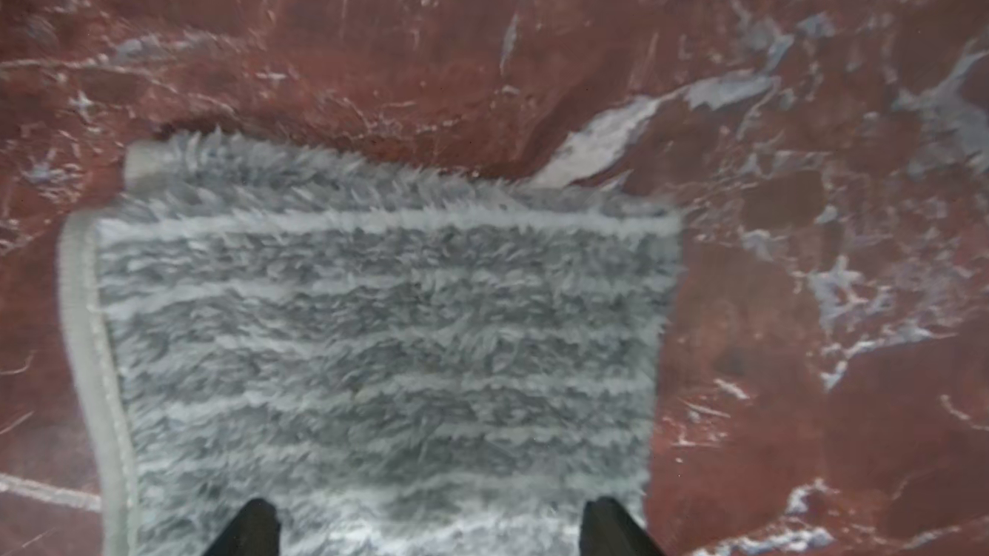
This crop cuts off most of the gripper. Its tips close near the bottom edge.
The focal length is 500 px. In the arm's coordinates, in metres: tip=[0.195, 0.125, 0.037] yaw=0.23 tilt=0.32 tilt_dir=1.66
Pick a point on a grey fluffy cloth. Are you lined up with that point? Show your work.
Grey fluffy cloth: at (363, 343)
Spot straight below the gripper: (426, 443)
Gap right in the image ~ -0.015 m
Gap up in the image ~ 0.023 m
Image right, in the arm's axes = (cos(yaw), sin(yaw)) = (cos(0.23), sin(0.23)) = (0.974, 0.228)
Image up, in the arm's axes = (-sin(yaw), cos(yaw)) = (-0.228, 0.974)
Move = gap right * image right + gap up * image up = -0.015 * (0.974, 0.228) + 0.023 * (-0.228, 0.974) = (-0.020, 0.019) m
Target = tip + move = (0.195, 0.125) + (-0.020, 0.019) = (0.175, 0.144) m
Length of the move = sqrt((-0.020)**2 + 0.019**2) = 0.028 m
Lined up (within 0.02 m)? 0.028 >= 0.02, so no
